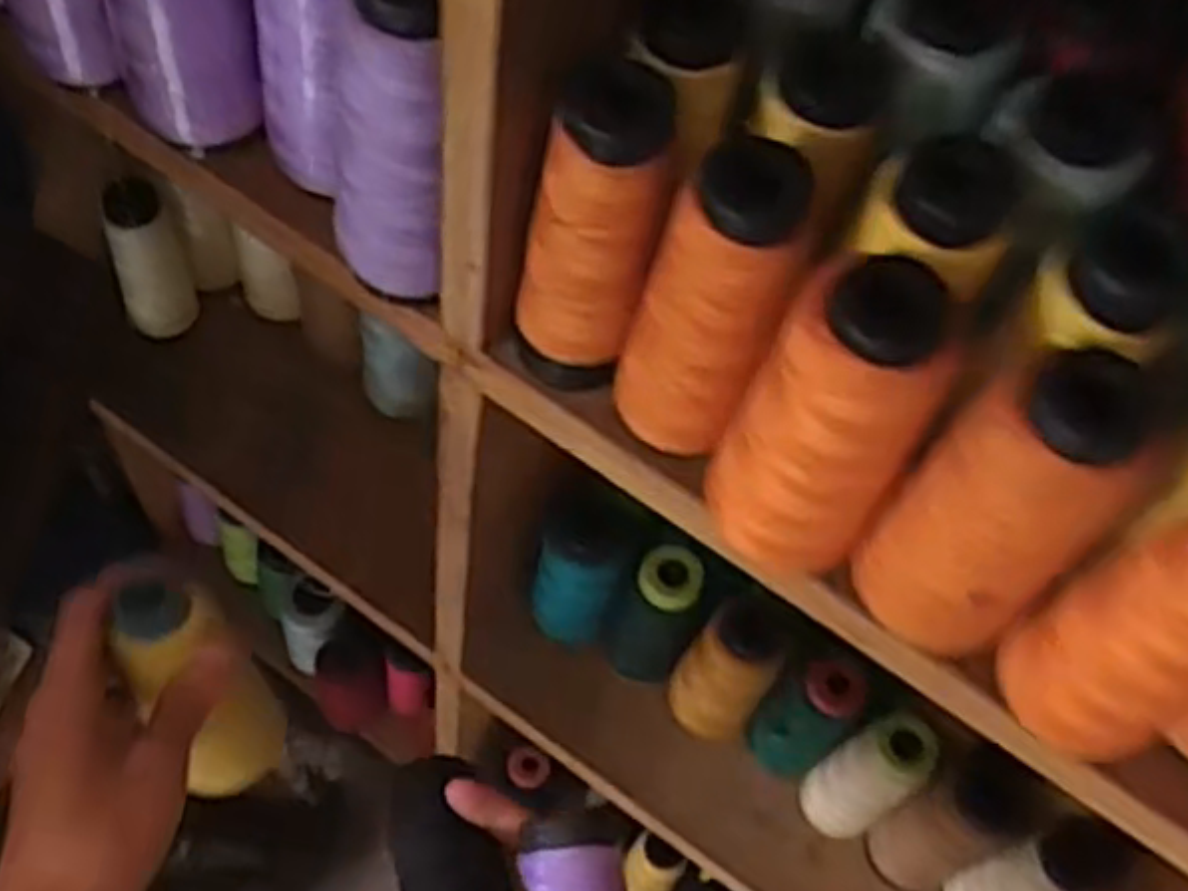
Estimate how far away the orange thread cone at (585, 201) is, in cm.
36.9
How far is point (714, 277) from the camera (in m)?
0.337
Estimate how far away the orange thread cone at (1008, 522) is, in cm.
33.5
